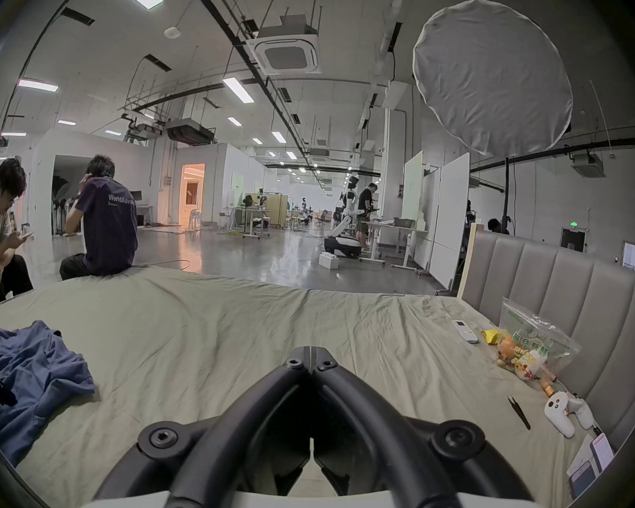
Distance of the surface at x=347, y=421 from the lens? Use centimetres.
It's 6.1 centimetres away.
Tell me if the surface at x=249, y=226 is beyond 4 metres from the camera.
yes
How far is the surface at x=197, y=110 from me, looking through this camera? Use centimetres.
I'd say 533.3 centimetres.
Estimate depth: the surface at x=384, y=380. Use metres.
That's 0.405 metres.
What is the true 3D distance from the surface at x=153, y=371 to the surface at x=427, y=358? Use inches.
Best guess: 26.0 inches.
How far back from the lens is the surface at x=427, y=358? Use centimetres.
48.2 centimetres from the camera.
